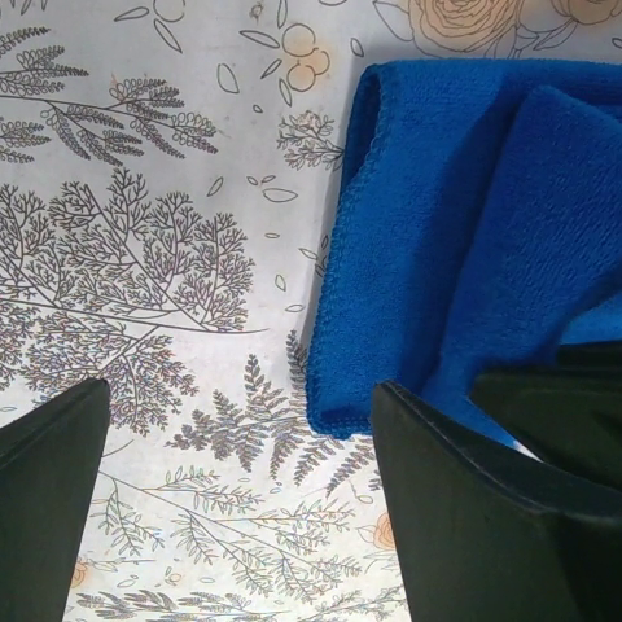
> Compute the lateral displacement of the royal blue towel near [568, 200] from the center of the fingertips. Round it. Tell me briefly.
About 0.09 m right, I think.
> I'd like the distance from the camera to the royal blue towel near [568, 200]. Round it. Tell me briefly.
0.15 m from the camera.
